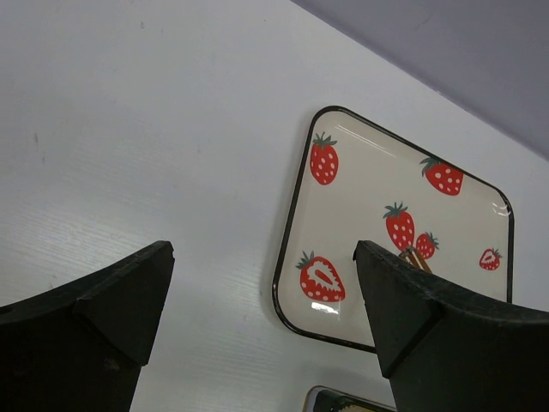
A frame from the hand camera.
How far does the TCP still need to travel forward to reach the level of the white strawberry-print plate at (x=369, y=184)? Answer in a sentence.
Counting only the direction the gripper points, the white strawberry-print plate at (x=369, y=184) is ahead of the jaw tips by 20.1 cm.
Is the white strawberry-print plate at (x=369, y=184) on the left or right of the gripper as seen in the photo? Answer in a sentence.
With the gripper as reference, the white strawberry-print plate at (x=369, y=184) sits to the right.
